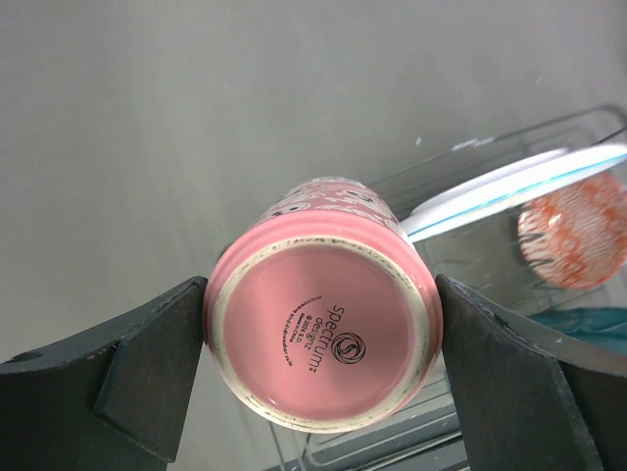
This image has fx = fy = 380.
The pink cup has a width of 8.0 centimeters.
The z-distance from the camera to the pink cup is 12.7 centimeters.
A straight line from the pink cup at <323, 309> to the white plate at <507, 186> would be 17.3 centimeters long.
